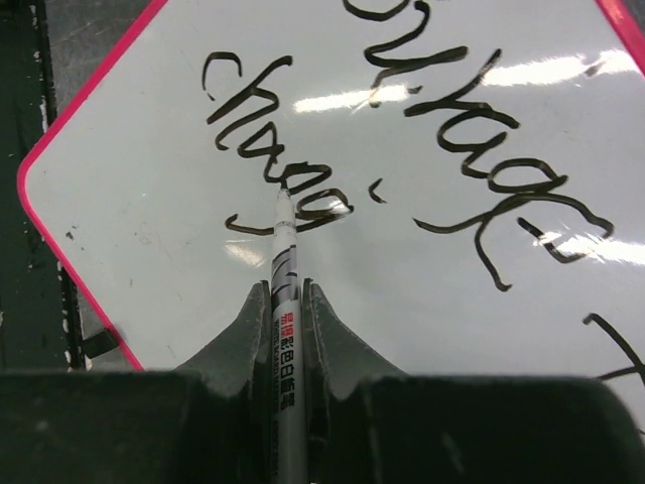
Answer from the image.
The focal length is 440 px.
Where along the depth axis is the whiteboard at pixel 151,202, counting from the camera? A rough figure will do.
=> about 9 inches
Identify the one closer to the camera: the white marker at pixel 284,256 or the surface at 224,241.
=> the white marker at pixel 284,256
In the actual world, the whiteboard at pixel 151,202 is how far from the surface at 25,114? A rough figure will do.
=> about 6 inches
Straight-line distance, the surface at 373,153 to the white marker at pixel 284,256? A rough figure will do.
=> about 3 inches
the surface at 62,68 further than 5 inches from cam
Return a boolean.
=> true
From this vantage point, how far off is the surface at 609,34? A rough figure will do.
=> about 6 inches
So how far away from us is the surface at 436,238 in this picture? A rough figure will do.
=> about 8 inches
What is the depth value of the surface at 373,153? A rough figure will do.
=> about 8 inches
